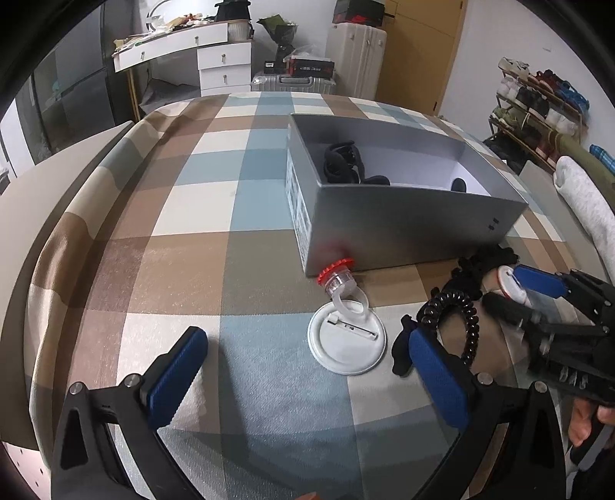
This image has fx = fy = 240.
Give me the range from the camera to pixel x=155, y=291. Round it. Use a full sentence.
=> The depth of pixel x=155, y=291 is 0.12 m.
So is pixel x=234, y=266 further from the camera than 0.083 m, would you say? Reply YES or NO.
=> YES.
Determine the distance from pixel x=333, y=192 to pixel x=457, y=253. Round it. Tell me briefly.
=> Straight-line distance, pixel x=333, y=192 to pixel x=457, y=253: 0.12 m.
How far is pixel x=406, y=150 away from pixel x=463, y=320? Round it. Tell me briefly.
=> Straight-line distance, pixel x=406, y=150 to pixel x=463, y=320: 0.15 m.
What depth does the camera see pixel x=333, y=192 at? Round it. Use a full sentence.
=> In this image, the depth of pixel x=333, y=192 is roughly 0.10 m.
Given 0.26 m, is pixel x=463, y=320 nearer the camera than that? Reply YES or NO.
=> YES.
Tell me the distance from the viewpoint to pixel x=457, y=253. Round it. Use a full sentence.
=> The depth of pixel x=457, y=253 is 0.16 m.
Report the point-to-point distance between pixel x=234, y=266 and pixel x=155, y=291. Round it. Use a full sentence.
=> Pixel x=234, y=266 and pixel x=155, y=291 are 0.05 m apart.
